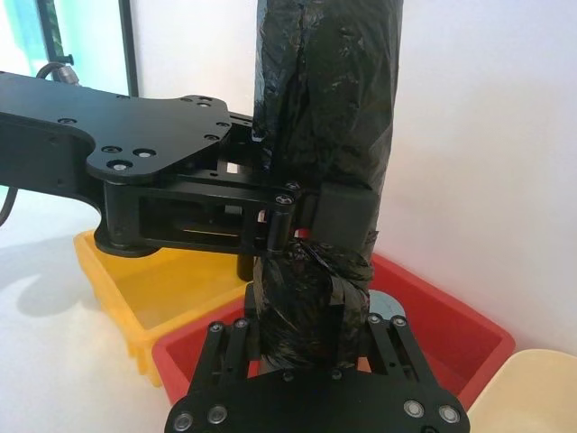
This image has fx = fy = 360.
the bag seen at (324, 108) camera range (mm):
99
range to pixel (213, 309) (mm):
294
camera-to-pixel (368, 85) distance (mm):
96
pixel (190, 147) distance from viewpoint (mm):
109
pixel (143, 169) depth (mm):
91
measured depth of pixel (526, 306) (mm):
300
measured depth of pixel (77, 34) (mm):
1065
pixel (135, 295) depth estimate (mm):
398
